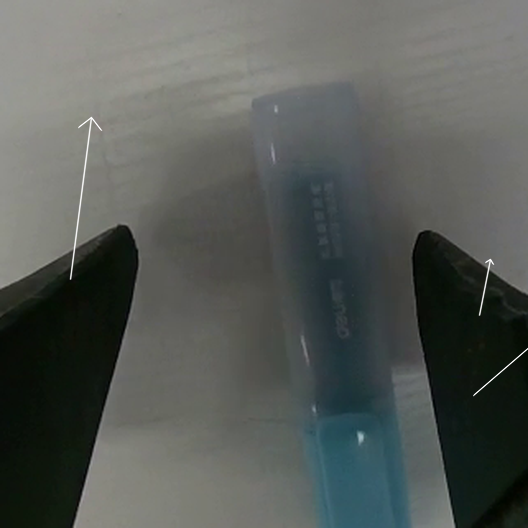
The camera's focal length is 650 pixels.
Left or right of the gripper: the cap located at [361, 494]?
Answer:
right
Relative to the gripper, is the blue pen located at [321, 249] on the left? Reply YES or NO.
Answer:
NO
